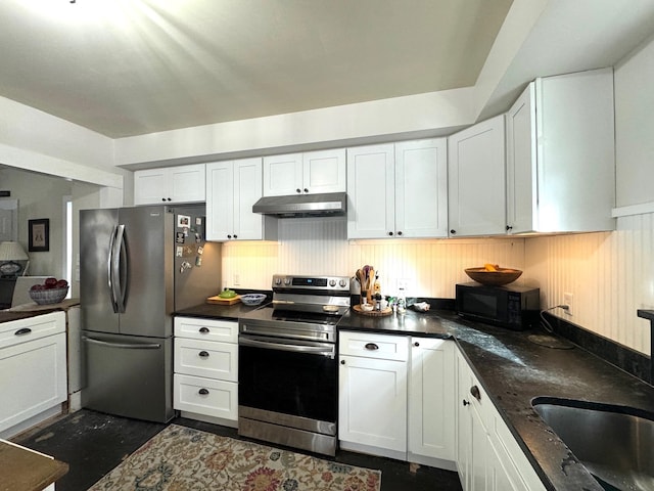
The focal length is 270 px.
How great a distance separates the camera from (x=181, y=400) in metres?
2.24

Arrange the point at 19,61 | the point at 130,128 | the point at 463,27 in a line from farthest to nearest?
the point at 130,128
the point at 19,61
the point at 463,27

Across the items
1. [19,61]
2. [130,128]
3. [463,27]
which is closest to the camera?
[463,27]

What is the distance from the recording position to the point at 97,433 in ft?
6.91

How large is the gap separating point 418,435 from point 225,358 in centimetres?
150

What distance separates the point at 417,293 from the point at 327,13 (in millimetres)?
2051

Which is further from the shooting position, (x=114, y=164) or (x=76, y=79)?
(x=114, y=164)

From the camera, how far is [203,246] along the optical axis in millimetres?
2631

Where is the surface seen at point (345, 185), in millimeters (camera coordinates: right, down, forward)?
(158, -499, 2242)

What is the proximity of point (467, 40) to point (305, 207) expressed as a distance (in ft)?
4.61

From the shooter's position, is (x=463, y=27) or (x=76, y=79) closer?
(x=463, y=27)

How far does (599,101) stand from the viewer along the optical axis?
4.23 ft

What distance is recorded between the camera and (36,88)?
1.91m

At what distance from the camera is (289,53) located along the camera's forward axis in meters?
1.59

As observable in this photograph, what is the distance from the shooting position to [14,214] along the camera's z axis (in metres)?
3.85

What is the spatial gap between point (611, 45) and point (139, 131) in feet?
11.1

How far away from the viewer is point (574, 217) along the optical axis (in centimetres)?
131

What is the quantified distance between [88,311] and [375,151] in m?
2.86

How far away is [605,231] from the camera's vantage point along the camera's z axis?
1302mm

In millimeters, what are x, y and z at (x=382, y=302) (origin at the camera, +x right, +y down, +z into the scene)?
(463, 471, 2230)

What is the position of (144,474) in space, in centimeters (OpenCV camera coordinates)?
(-117, 147, 172)

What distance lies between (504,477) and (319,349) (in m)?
1.19
